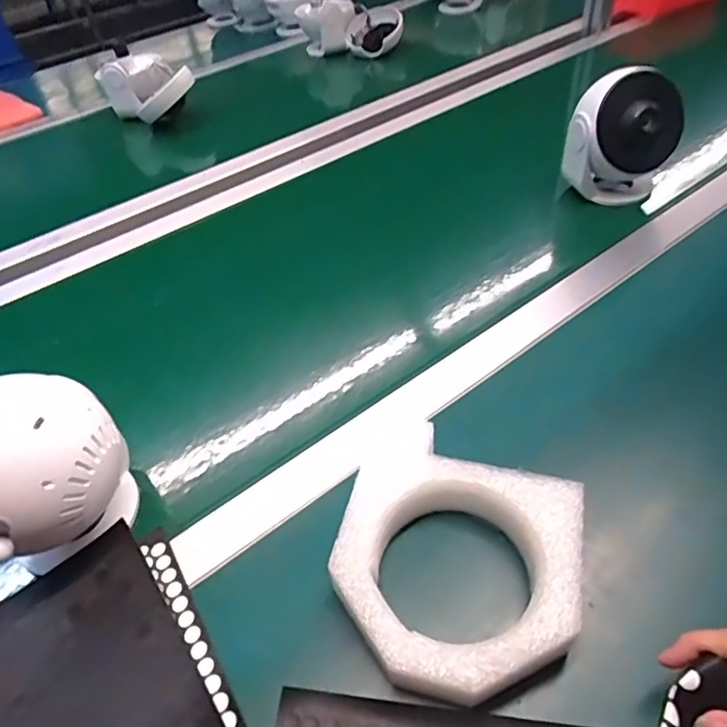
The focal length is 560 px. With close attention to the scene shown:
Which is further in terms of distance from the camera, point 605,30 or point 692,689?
point 605,30

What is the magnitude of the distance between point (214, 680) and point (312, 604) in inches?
2.87

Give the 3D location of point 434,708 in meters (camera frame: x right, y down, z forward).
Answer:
(0.040, 0.194, 0.313)

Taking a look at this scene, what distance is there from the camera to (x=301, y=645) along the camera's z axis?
34.8 centimetres

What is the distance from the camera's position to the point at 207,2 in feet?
4.503

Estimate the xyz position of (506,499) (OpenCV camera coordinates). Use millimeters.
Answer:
(93, 88, 363)

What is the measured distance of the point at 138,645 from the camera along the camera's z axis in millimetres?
338

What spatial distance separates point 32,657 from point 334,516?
206 millimetres

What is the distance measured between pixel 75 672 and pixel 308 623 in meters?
0.139

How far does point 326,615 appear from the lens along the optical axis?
14.31 inches

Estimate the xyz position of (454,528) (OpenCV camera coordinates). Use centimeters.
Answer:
(6.3, 11.5, 38.7)

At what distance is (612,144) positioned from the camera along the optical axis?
23.96 inches

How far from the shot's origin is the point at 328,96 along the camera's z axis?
1.221 metres

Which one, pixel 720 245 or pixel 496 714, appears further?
pixel 720 245

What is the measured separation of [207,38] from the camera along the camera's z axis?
4.800 ft

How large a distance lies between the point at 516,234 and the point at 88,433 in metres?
0.856

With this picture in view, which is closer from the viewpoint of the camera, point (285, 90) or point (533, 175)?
point (533, 175)

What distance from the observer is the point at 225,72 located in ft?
4.570

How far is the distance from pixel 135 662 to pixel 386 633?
153mm

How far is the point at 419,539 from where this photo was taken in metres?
0.388

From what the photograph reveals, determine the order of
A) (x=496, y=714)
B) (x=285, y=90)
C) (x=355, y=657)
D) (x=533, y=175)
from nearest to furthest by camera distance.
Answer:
(x=496, y=714) < (x=355, y=657) < (x=533, y=175) < (x=285, y=90)

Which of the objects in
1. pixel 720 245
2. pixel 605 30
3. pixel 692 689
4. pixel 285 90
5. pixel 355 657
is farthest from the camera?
pixel 285 90

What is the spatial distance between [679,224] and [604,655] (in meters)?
0.538
